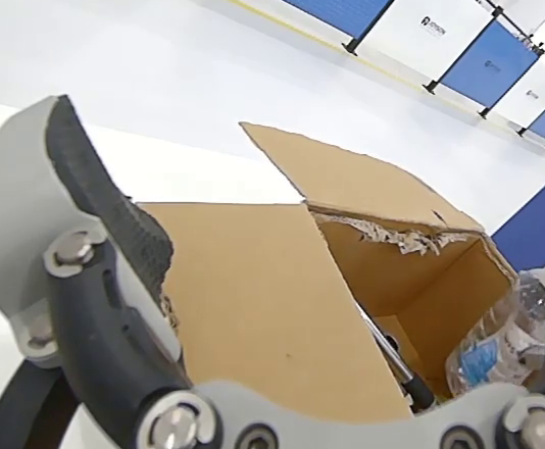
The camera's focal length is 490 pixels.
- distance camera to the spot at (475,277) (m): 0.56
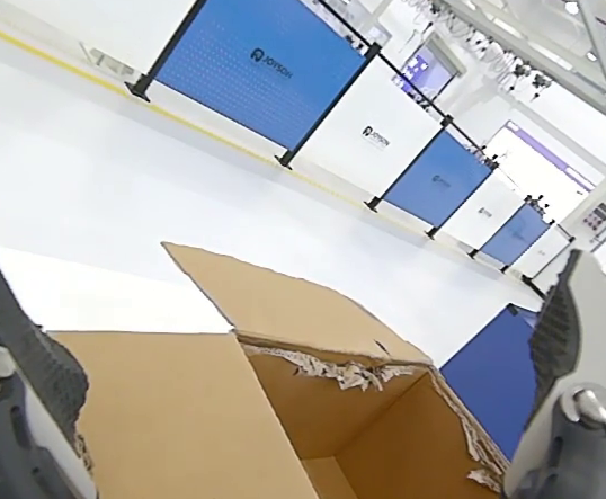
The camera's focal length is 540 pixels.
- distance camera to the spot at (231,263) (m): 0.46
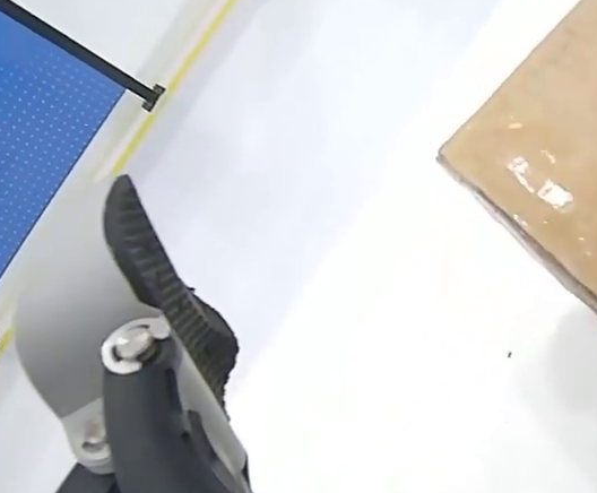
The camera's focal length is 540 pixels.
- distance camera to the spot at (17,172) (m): 2.64
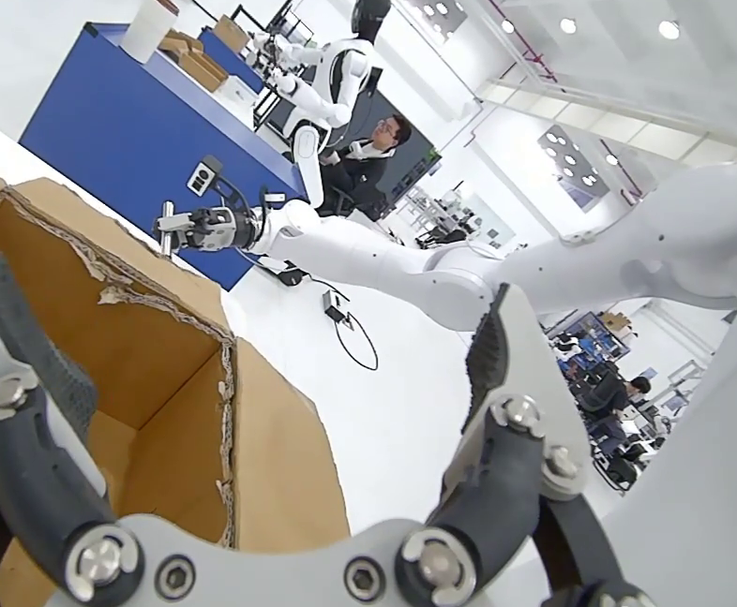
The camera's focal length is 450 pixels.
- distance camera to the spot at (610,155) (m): 7.51
